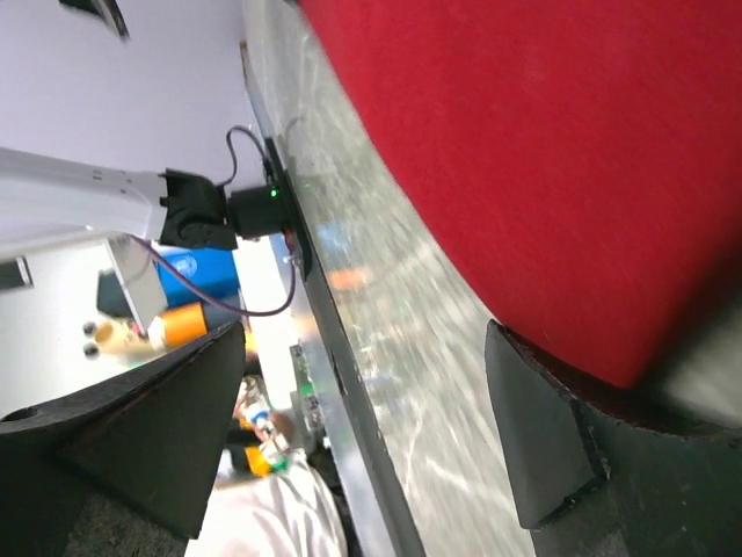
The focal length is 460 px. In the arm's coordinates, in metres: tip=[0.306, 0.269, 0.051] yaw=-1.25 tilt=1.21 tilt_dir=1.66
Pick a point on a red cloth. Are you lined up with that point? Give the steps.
Red cloth: at (560, 138)
Going straight down, the gripper lands at: (476, 302)
Offset right in the picture: about 0.025 m
Offset up in the picture: about 0.069 m
Picture right, in the arm's axes = (cos(yaw), sin(yaw)) = (cos(-1.25), sin(-1.25)) = (0.315, -0.949)
Picture up, in the arm's axes = (-sin(yaw), cos(yaw)) = (0.949, 0.315)
Move = offset right * picture right + offset up * picture up = 0.025 * (0.315, -0.949) + 0.069 * (0.949, 0.315) = (0.073, -0.002) m
New position = tip + move = (0.306, 0.269) + (0.073, -0.002) = (0.379, 0.267) m
Length of the move = sqrt(0.073^2 + (-0.002)^2) = 0.073 m
Lined up (within 0.02 m)? 0.073 >= 0.02, so no
